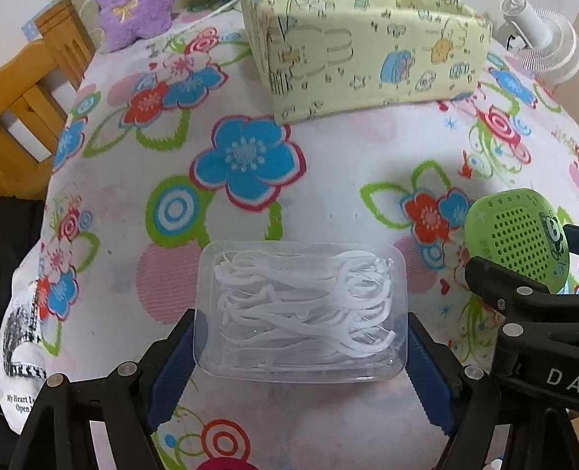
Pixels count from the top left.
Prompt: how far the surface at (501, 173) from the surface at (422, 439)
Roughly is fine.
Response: Close to 22 centimetres.

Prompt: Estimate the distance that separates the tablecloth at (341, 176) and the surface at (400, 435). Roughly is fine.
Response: Close to 18 centimetres.

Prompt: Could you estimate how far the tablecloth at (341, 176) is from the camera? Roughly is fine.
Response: The depth is 19 centimetres.

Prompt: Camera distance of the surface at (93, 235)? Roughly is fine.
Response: It's roughly 19 centimetres from the lens.

